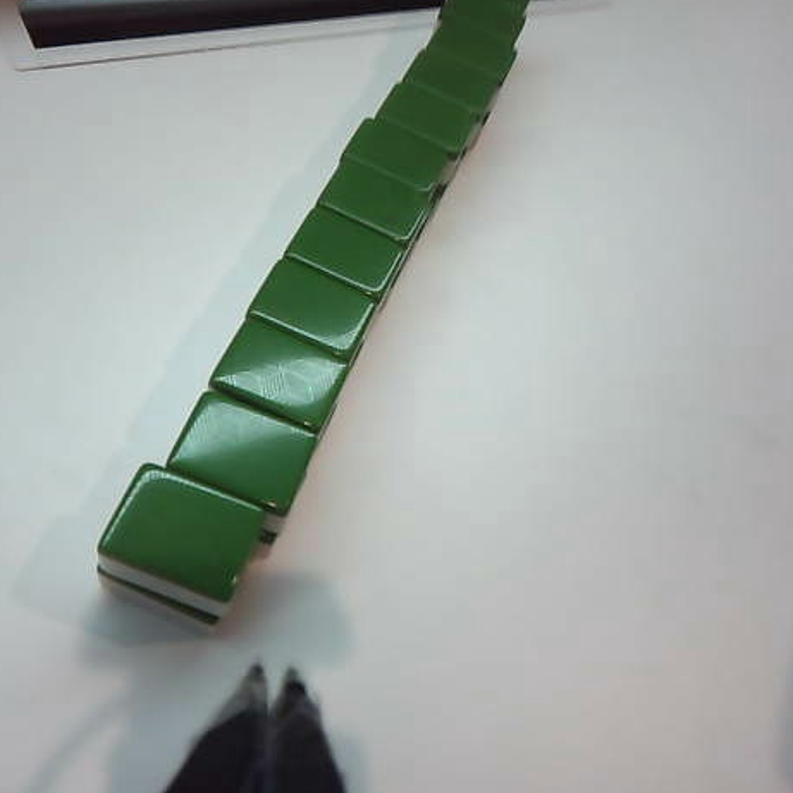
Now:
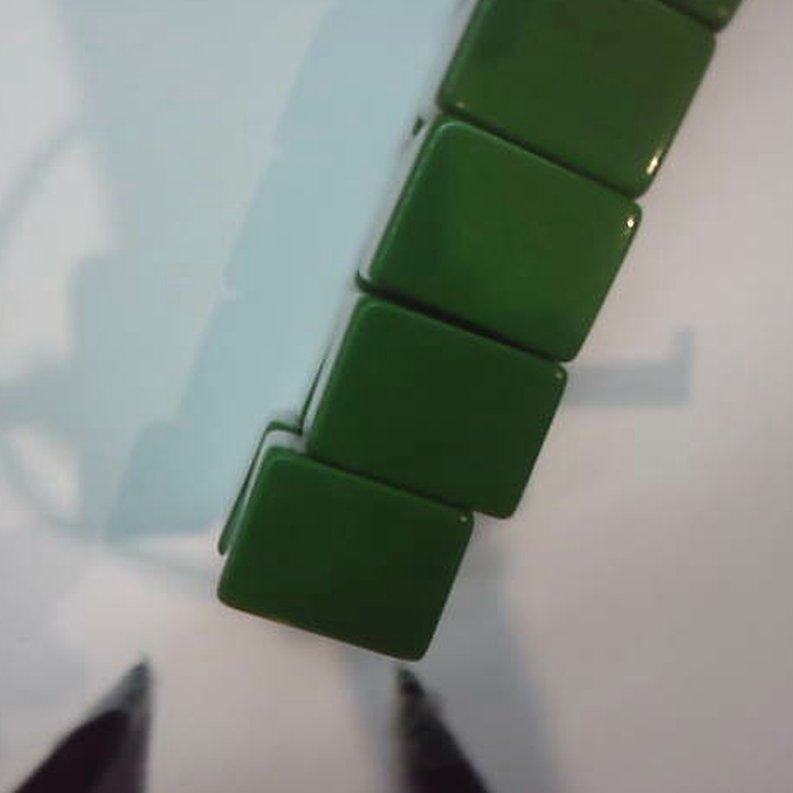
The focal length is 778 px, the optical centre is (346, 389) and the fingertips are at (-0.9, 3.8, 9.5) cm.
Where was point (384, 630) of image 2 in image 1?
[204, 577]
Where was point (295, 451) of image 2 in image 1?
[158, 466]
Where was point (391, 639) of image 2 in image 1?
[207, 583]
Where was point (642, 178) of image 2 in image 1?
[345, 348]
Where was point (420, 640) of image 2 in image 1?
[227, 583]
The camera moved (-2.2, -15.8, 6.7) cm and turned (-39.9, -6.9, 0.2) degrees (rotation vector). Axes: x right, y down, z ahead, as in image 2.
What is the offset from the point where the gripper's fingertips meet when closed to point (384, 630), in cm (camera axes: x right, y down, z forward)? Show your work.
Same point in image 1: (204, 577)
Lens distortion: small
Corrected for the turn = (204, 577) rotated by (39.9, 6.9, -0.2) degrees = (295, 5)
Shift in y = 5 - 630 = -625 px
Pixels from centre = 5 - 389 = -384 px
Depth = (focal length × move down - pixels from centre × move ahead) / shift = (778 × (-15.8) - (-384) × 6.7) / (-625) = (-12292.4 - (-2572.8)) / (-625) = -9719.6 / (-625) = 15.6 cm
Right of the camera = (x - centre x) × depth / focal length = (384 - 346) × 15.6 / 778 = 0.8 cm
Down from the camera = (y - centre y) × depth / focal length = (630 - 389) × 15.6 / 778 = 4.8 cm
Offset = (right, down, depth) - fingertips = (0.8, 4.8, 15.6) - (-0.9, 3.8, 9.5) = (1.7, 1.0, 6.1) cm
If I closed now, would that point be between the fingertips? no
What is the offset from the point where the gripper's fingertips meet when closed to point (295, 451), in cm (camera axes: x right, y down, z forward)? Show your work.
Same point in image 1: (158, 466)
Lens distortion: small
Corrected for the turn = (158, 466) rotated by (39.9, 6.9, -0.2) degrees = (231, -135)
Shift in y = -135 - 451 = -586 px
Pixels from centre = -135 - 389 = -524 px
Depth = (focal length × move down - pixels from centre × move ahead) / shift = (778 × (-15.8) - (-524) × 6.7) / (-586) = (-12292.4 - (-3510.8)) / (-586) = -8781.6 / (-586) = 15.0 cm
Right of the camera = (x - centre x) × depth / focal length = (295 - 346) × 15.0 / 778 = -1.0 cm
Down from the camera = (y - centre y) × depth / focal length = (451 - 389) × 15.0 / 778 = 1.2 cm
Offset = (right, down, depth) - fingertips = (-1.0, 1.2, 15.0) - (-0.9, 3.8, 9.5) = (-0.1, -2.6, 5.5) cm
If I closed now, would that point be between the fingertips? no
